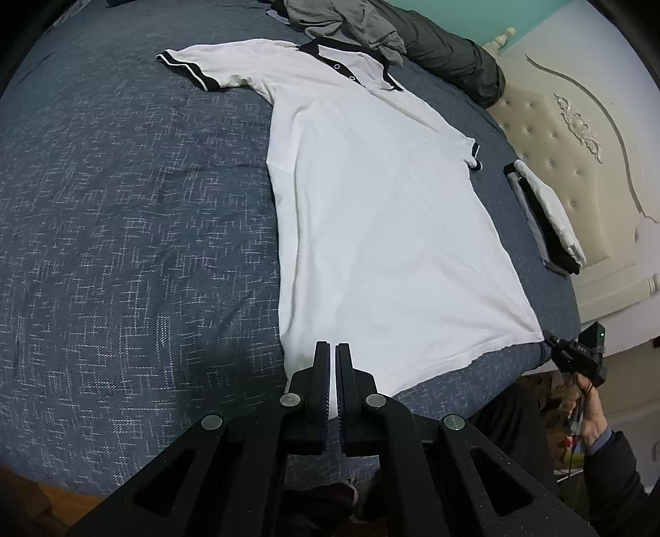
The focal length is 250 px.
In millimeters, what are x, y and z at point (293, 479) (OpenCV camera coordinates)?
(-29, 151, 148)

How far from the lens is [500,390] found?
0.964ft

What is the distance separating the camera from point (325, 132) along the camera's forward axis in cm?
29.0

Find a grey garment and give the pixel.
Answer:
(351, 24)

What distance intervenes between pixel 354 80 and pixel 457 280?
1.365ft

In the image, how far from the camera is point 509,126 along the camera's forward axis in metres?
0.81

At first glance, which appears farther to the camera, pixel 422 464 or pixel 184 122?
pixel 184 122

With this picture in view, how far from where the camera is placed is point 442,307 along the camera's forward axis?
0.907 ft

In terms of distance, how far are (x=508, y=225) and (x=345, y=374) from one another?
582mm

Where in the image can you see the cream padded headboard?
(578,136)

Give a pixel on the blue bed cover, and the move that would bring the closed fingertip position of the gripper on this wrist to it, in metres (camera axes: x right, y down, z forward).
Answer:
[123,206], offset (-0.173, -0.096, 0.023)

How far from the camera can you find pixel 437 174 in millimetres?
392

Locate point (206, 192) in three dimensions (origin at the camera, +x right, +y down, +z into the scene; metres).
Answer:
(-0.111, -0.078, 0.199)

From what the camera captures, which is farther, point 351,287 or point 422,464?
point 351,287

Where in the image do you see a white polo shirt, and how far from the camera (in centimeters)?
[371, 198], 28.6 centimeters

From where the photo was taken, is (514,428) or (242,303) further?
(514,428)

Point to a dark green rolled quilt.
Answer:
(453,62)

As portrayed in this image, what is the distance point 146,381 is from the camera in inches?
5.05

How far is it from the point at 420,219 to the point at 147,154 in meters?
0.33

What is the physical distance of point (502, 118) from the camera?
0.83 metres

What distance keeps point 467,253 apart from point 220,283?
33.3cm

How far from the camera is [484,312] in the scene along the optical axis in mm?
311
